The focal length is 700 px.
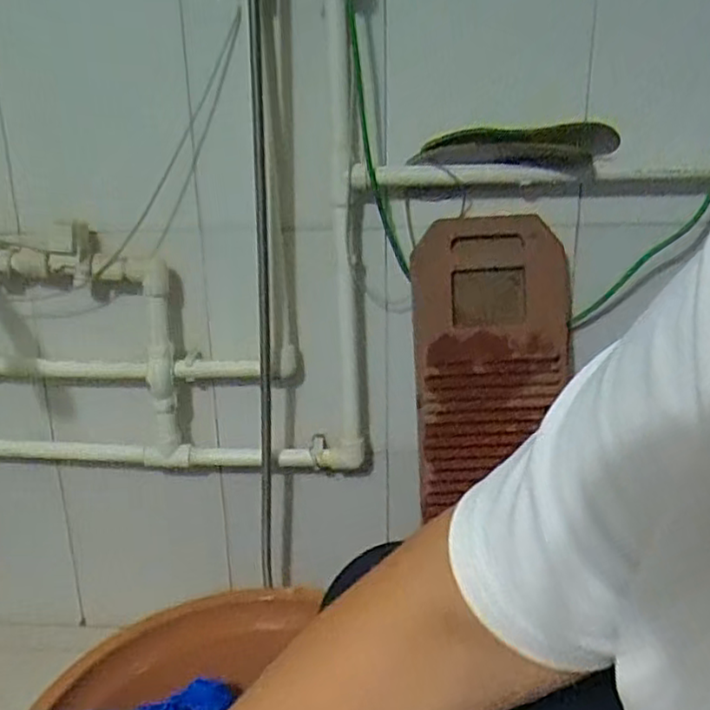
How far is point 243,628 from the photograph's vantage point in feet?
3.06

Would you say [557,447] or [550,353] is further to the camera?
[550,353]

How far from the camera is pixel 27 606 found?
1183 millimetres

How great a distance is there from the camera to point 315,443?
1012 millimetres

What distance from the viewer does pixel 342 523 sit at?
105.2cm

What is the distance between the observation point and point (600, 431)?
282 mm

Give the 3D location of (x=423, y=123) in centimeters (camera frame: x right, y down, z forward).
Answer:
(10.1, -34.2, 102.6)

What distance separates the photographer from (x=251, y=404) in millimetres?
1025

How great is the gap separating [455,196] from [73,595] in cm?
94.3

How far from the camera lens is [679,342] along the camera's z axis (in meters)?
0.25

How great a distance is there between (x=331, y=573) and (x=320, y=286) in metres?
0.45

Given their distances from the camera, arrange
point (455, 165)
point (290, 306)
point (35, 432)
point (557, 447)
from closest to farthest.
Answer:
point (557, 447) < point (455, 165) < point (290, 306) < point (35, 432)

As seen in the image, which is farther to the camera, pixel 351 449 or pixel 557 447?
pixel 351 449

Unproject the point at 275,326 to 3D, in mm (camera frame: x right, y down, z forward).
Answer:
(-109, -39, 952)

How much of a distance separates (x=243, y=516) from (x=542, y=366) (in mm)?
660

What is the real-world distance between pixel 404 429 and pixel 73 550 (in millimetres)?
623

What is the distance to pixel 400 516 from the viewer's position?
1.08 meters

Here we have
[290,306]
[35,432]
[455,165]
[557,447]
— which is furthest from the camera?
[35,432]

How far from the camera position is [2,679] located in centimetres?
105.8

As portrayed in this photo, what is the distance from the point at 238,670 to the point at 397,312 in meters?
0.53

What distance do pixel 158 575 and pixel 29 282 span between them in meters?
0.62

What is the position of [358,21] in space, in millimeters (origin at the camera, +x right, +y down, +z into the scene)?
(4, -380, 792)

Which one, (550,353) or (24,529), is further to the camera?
(24,529)
